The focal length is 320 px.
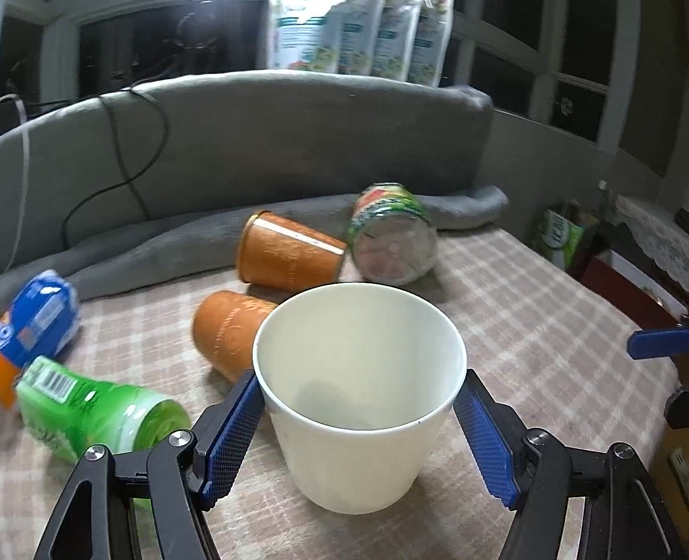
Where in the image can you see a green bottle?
(91, 412)

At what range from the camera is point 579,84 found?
3.963ft

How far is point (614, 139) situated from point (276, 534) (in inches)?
81.30

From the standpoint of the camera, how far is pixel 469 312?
0.954 feet

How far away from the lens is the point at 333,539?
12.5 cm

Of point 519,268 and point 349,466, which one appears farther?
point 519,268

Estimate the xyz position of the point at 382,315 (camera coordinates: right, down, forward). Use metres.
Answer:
(0.017, 0.016, 0.139)

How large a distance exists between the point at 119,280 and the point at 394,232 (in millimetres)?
272

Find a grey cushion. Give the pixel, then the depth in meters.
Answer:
(262, 143), 0.309 meters

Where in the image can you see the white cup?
[358,428]

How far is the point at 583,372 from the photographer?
0.223 metres

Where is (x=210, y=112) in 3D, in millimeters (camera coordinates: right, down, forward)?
(-133, -166, 264)

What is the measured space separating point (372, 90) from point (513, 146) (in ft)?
1.039

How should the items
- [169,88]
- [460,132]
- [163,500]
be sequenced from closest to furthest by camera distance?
[163,500]
[169,88]
[460,132]

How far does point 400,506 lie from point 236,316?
14.6cm

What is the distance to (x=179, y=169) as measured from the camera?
0.280 meters

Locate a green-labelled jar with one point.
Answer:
(394,241)

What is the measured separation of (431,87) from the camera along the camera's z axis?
369 millimetres

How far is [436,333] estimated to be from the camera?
12.4cm

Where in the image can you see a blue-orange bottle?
(24, 329)

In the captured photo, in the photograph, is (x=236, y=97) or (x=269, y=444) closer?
(x=269, y=444)

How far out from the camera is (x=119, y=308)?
0.822 ft
